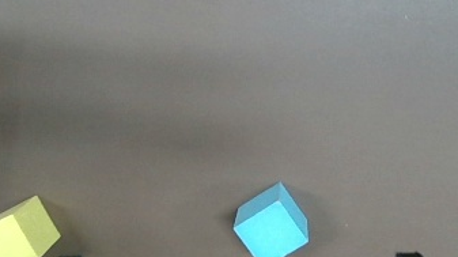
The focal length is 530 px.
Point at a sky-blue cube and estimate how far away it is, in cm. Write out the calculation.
Location: (271, 227)
Opposite edges: (254, 197), (289, 254)
Span in pixels = √((289 − 254)² + (254 − 197)²) = 67 px
Actual span ≈ 7.5 cm
Depth = focal length × actual span / span in pixels = 530 × 7.5 / 67 = 59.3 cm
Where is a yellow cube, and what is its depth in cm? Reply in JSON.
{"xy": [15, 238], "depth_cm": 58.4}
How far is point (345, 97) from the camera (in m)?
0.613
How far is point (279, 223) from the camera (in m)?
0.575
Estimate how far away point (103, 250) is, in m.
0.648
